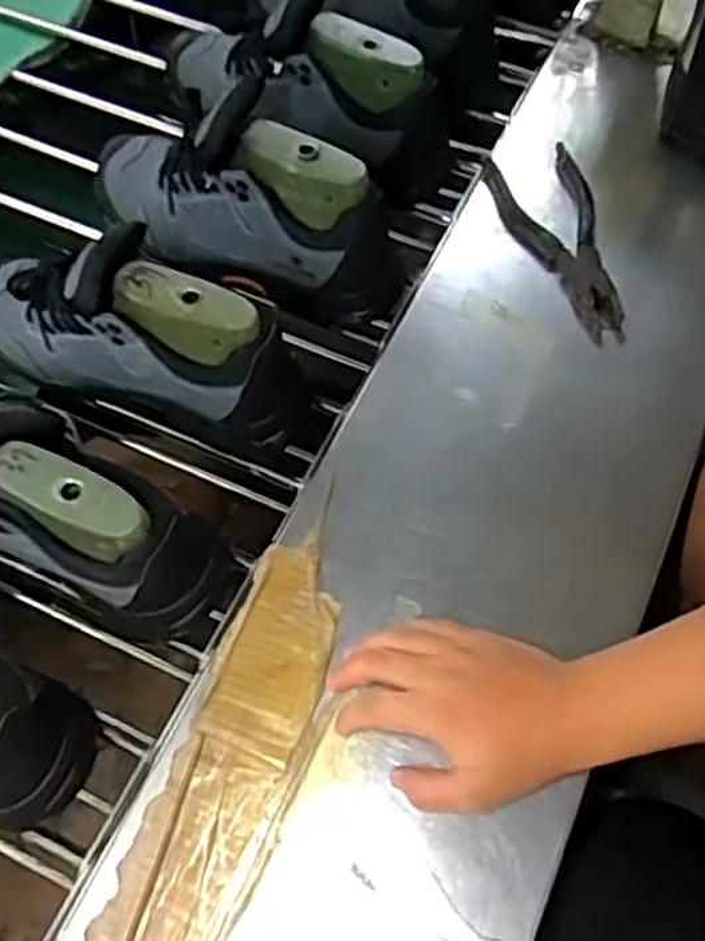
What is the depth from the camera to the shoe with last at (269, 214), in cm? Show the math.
Edge pixels: (120, 135), (360, 322)
Actual span parallel to the image plane ≈ 23.7 cm
Span in pixels = √((360 - 120)² + (322 - 135)²) = 304 px
Focal length ≈ 840 px
Distance = focal length · actual span / span in pixels = 840 · 23.7 / 304 = 65.5 cm
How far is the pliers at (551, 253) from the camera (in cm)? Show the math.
Edge pixels: (486, 159), (625, 340)
Actual span parallel to the image plane ≈ 18.1 cm
Span in pixels = √((625 - 486)² + (340 - 159)²) = 228 px
Distance = focal length · actual span / span in pixels = 840 · 18.1 / 228 = 66.7 cm
